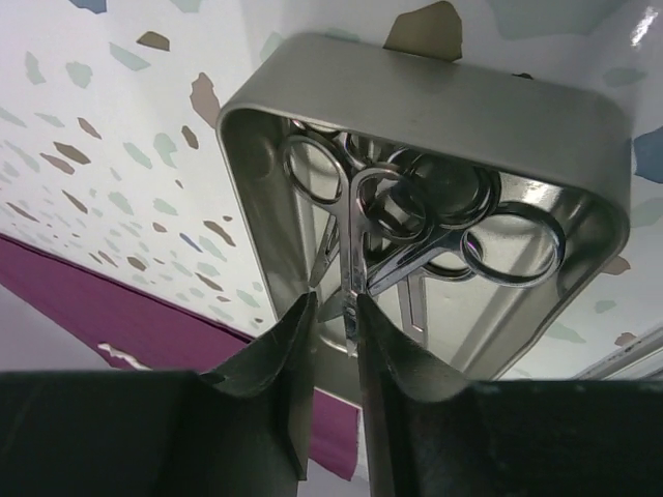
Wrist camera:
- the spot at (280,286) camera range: 163 mm.
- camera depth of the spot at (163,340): 468 mm.
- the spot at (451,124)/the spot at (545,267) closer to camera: The spot at (451,124).
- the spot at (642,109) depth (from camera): 81 mm.
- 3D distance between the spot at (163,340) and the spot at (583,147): 481 mm.
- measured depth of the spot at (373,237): 138 mm.
